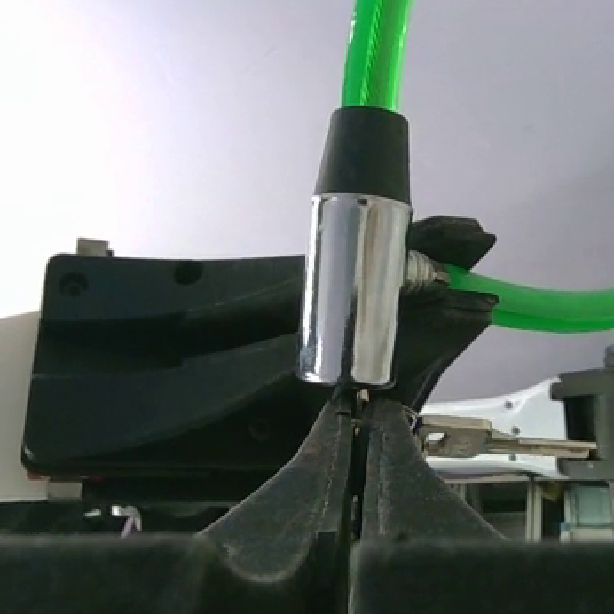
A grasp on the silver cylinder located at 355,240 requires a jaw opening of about 0.02m.
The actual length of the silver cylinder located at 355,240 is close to 0.04m.
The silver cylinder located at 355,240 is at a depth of 0.14m.
